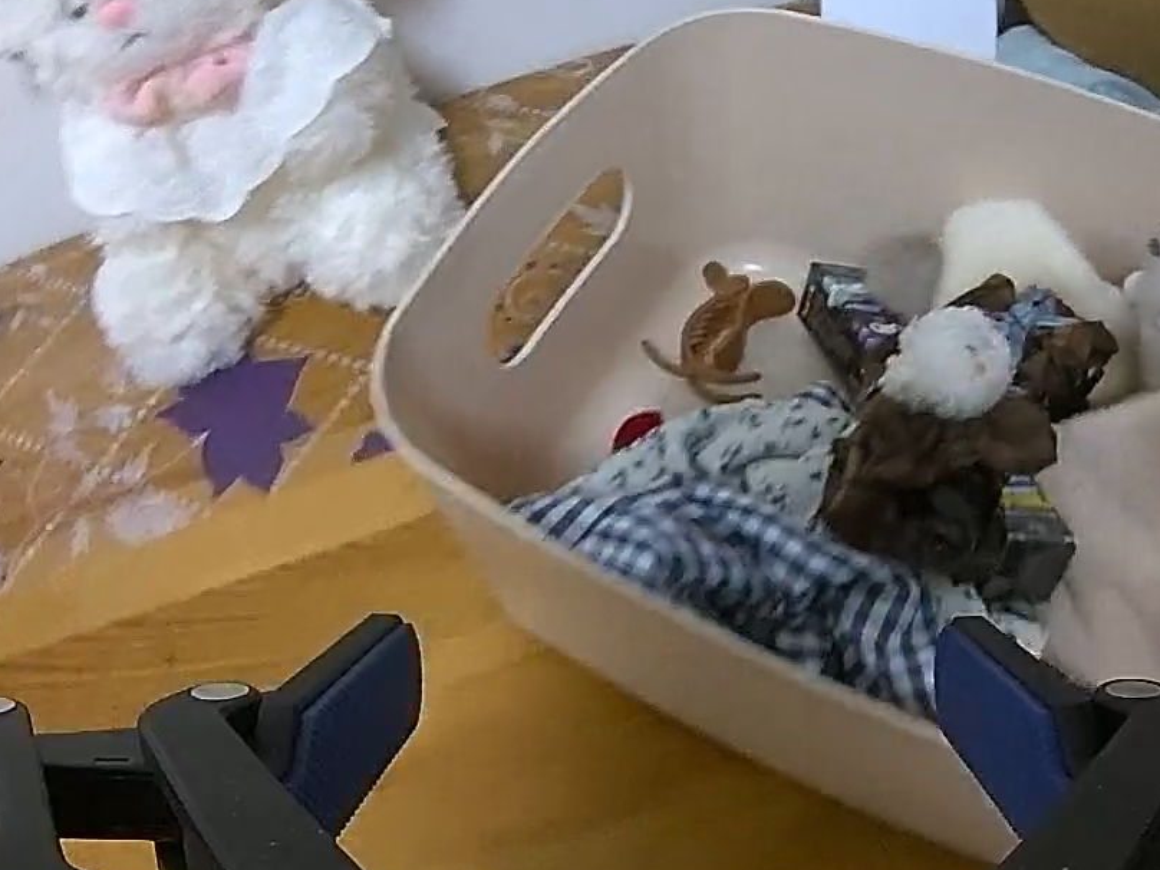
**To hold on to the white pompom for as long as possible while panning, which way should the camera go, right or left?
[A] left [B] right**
[B]

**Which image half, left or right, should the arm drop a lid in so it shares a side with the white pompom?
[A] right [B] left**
[A]

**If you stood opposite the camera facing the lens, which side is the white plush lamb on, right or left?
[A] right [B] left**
[A]

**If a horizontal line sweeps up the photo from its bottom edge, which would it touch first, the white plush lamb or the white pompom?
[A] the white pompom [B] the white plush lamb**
[A]

